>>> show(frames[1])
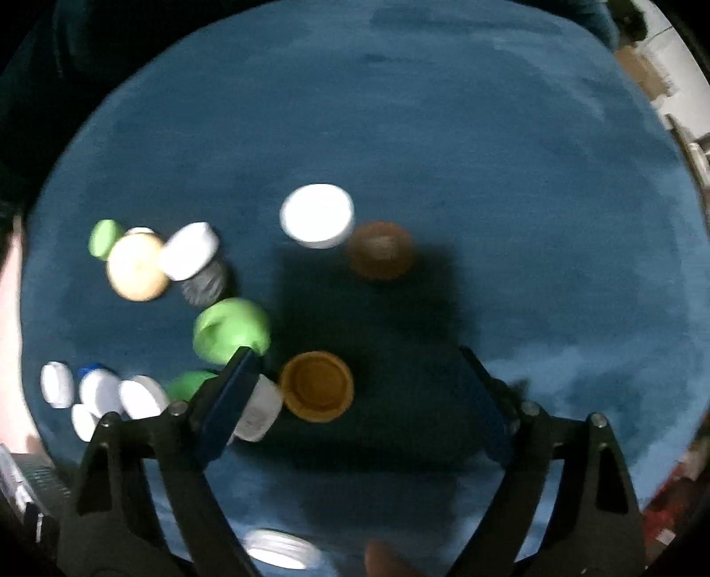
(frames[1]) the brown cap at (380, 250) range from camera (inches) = 5.2
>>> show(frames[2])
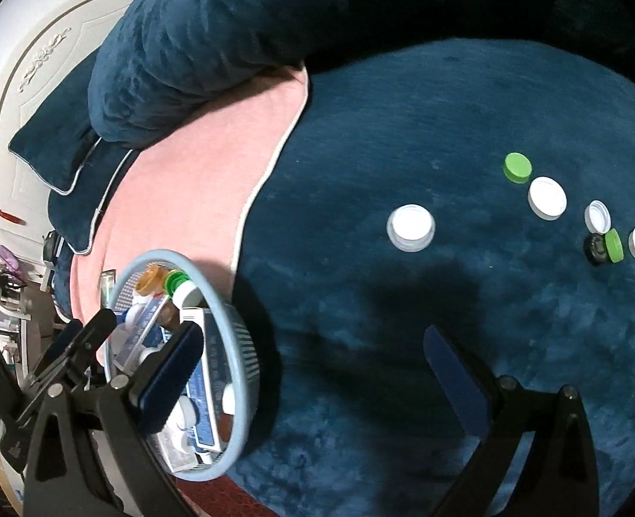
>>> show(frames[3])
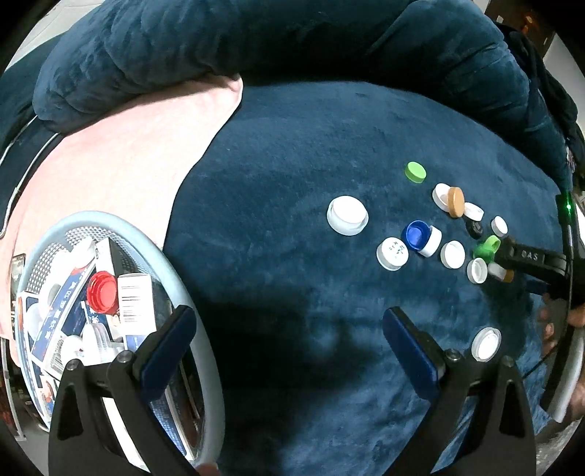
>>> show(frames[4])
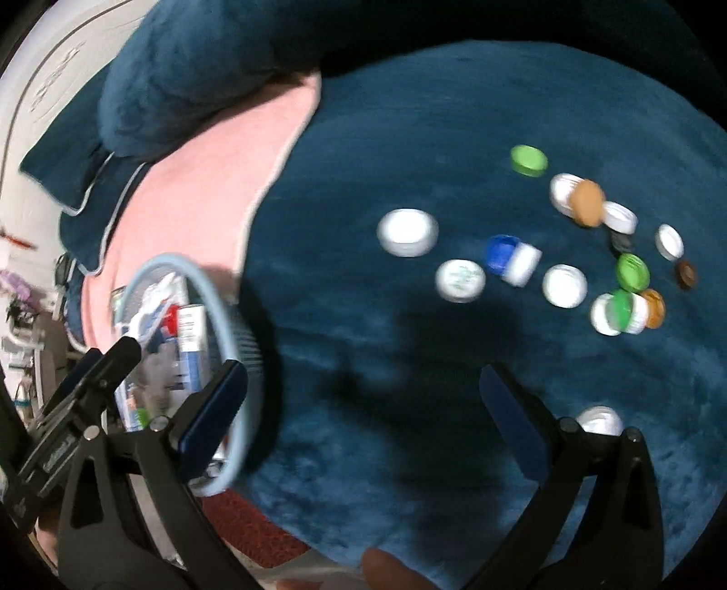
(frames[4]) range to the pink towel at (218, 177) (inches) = 14.0
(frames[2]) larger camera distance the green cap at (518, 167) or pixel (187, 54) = pixel (187, 54)
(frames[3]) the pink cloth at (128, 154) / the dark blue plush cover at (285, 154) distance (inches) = 9.5
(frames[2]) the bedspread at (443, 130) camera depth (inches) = 9.4
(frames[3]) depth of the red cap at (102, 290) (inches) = 4.6
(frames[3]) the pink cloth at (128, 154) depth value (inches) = 10.0
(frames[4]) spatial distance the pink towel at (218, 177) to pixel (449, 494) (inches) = 18.6
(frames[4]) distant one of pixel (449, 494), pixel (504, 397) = pixel (449, 494)
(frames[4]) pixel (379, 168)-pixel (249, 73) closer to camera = pixel (379, 168)
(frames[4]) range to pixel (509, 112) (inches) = 8.8
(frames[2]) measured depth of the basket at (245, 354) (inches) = 7.8
